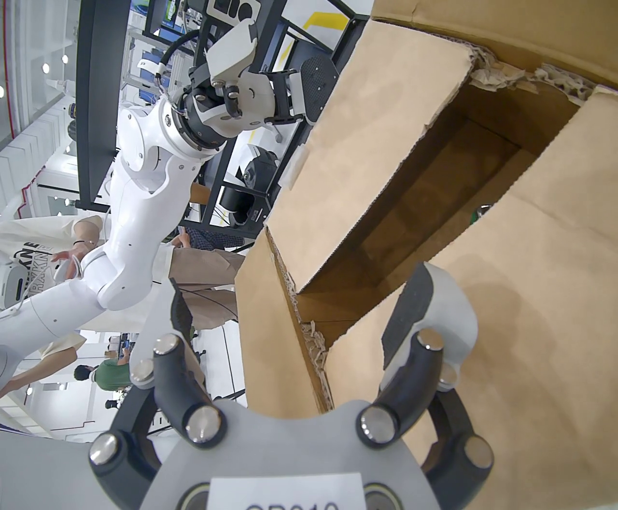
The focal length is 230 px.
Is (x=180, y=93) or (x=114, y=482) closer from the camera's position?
(x=114, y=482)

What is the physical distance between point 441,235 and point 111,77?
0.810 metres

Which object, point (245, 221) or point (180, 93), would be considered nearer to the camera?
point (180, 93)

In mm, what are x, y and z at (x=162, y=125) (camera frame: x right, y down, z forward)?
(-156, -141, 257)

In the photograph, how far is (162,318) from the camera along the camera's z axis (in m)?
0.088

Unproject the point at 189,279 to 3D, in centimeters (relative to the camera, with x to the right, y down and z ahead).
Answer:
(-40.6, 10.7, 84.7)

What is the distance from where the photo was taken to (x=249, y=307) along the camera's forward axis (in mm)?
301

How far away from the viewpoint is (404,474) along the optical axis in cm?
5.2

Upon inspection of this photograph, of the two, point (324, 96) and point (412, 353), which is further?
point (324, 96)

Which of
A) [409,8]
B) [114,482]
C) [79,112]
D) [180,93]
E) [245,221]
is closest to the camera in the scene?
[114,482]

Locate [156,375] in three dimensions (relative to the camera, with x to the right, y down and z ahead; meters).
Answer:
(-0.043, 0.037, 0.068)

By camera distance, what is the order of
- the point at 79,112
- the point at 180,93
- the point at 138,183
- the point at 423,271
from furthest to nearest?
the point at 79,112 → the point at 138,183 → the point at 180,93 → the point at 423,271

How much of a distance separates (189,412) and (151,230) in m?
0.362

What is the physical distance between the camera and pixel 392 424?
0.177ft

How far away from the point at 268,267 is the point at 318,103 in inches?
7.44

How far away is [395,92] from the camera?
0.164 meters

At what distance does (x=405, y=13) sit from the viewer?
15.2cm

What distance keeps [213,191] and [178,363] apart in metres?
0.706

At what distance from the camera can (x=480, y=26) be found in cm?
11.1

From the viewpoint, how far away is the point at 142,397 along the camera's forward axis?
7.0 centimetres

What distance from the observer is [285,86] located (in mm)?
233

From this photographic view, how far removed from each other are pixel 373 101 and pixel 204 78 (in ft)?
0.444

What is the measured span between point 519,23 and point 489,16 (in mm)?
18
